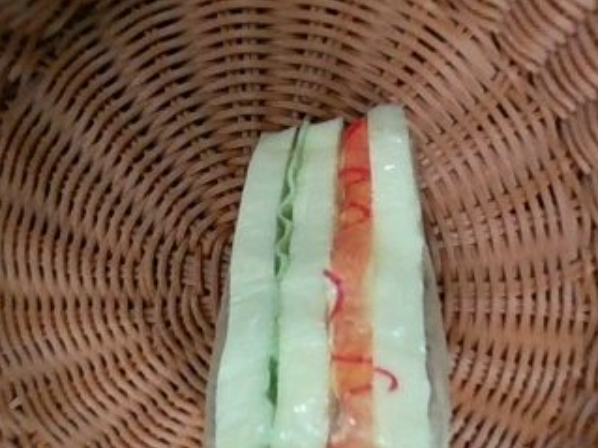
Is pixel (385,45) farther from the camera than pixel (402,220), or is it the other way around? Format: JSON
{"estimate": "pixel (385,45)"}
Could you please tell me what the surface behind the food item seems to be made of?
Woven wicker or rattan
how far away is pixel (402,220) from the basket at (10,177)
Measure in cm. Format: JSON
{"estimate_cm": 14.7}
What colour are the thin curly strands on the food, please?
Red
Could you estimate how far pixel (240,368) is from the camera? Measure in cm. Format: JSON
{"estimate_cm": 16.8}
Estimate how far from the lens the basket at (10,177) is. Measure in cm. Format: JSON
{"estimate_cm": 26.1}
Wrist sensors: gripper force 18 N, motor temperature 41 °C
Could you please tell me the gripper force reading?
18 N
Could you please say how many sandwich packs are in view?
There is one sandwich pack in view.
